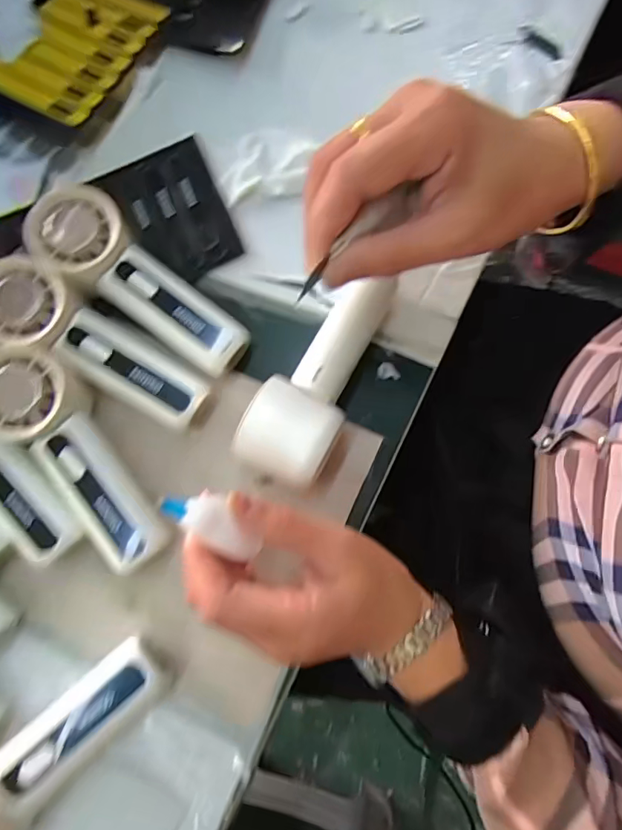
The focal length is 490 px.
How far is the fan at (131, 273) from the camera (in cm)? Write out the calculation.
Opposite edges: (38, 200), (247, 346)
True size ≈ 17.4 cm
Apparent size = √((247 − 38)² + (346 − 200)²) = 255 px
Depth = focal length × true size ÷ apparent size = 490 × 17.4 ÷ 255 = 33.4 cm
